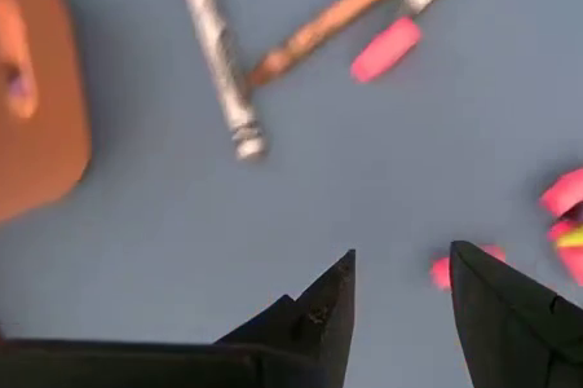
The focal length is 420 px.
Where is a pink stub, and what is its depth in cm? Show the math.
Location: (394, 42)
Endpoints: (355, 78), (414, 23)
Size in the image = sqrt((414 - 355)**2 + (78 - 23)**2) = 81 px
Physical size ~ 2.9 cm
Depth = focal length * physical size / size in the image = 420 * 2.9 / 81 = 15.0 cm
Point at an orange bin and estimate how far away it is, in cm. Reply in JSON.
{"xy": [12, 128], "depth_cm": 11.6}
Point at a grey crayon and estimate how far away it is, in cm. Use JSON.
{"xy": [244, 135], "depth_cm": 15.9}
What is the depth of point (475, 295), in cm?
8.5
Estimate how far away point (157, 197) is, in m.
0.166
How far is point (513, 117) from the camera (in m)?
0.160
